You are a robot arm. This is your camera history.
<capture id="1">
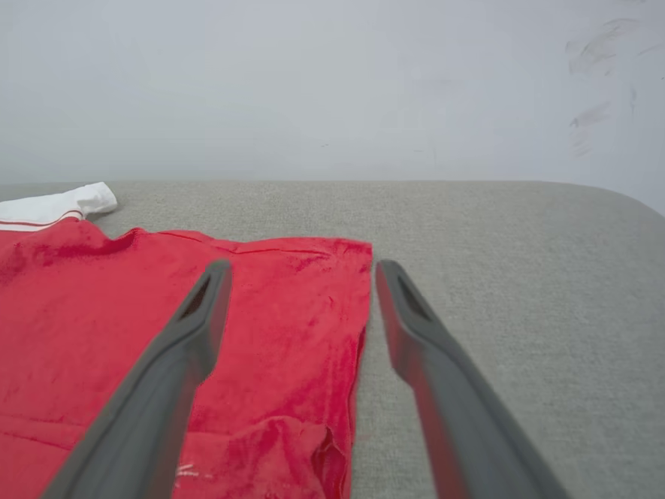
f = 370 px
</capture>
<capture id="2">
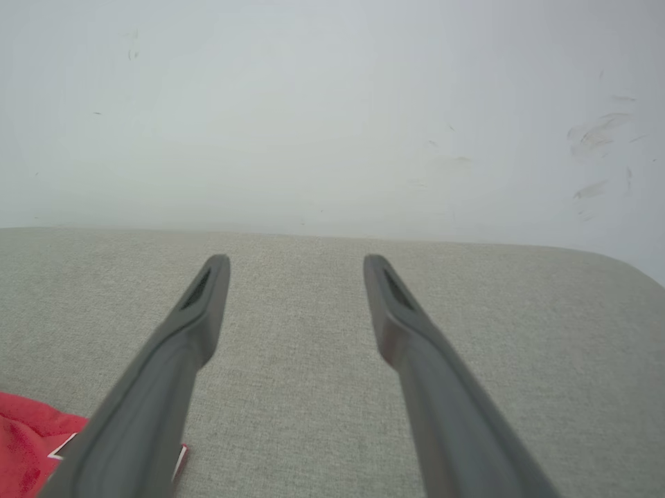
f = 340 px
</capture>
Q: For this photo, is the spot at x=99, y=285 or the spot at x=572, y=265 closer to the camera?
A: the spot at x=99, y=285
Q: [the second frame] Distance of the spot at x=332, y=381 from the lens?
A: 27.2 cm
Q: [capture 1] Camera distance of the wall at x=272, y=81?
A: 50.9 cm
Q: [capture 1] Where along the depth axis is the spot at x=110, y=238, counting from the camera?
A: 31.0 cm
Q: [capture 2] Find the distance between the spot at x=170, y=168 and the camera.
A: 62.5 cm
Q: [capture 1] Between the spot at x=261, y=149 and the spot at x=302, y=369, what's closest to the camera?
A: the spot at x=302, y=369
